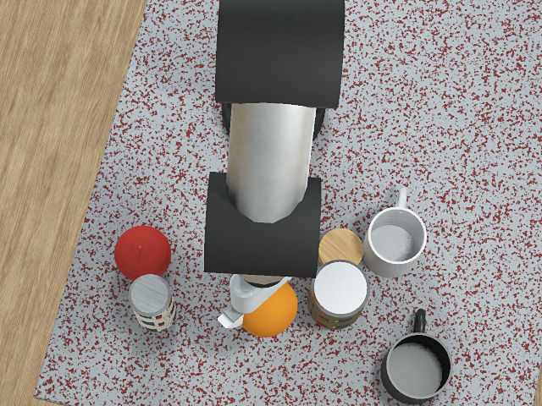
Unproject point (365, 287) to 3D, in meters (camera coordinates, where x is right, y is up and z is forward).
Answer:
(0.118, -0.105, 1.662)

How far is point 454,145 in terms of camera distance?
5.987ft

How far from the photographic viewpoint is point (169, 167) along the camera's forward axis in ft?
5.935

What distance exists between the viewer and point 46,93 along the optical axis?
2723 millimetres

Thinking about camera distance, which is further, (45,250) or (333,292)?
(45,250)

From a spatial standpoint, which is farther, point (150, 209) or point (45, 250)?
point (45, 250)

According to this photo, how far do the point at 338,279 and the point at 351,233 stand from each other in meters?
0.118

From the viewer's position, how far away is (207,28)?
1859 mm

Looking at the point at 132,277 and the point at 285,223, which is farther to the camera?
the point at 132,277

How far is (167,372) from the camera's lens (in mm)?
1741

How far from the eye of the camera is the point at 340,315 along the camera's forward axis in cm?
165.5

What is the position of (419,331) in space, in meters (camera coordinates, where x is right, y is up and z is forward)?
(0.189, -0.164, 1.694)

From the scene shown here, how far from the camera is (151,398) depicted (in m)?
1.733

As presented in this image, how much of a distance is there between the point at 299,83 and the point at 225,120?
56.6 centimetres

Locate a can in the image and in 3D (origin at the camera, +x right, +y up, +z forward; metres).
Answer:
(338, 294), at (0.084, -0.115, 1.659)

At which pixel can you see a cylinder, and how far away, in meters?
(340, 246), 1.762 meters

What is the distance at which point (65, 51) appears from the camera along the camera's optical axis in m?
2.746

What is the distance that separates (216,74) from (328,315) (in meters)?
0.515

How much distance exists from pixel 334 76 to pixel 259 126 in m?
0.098
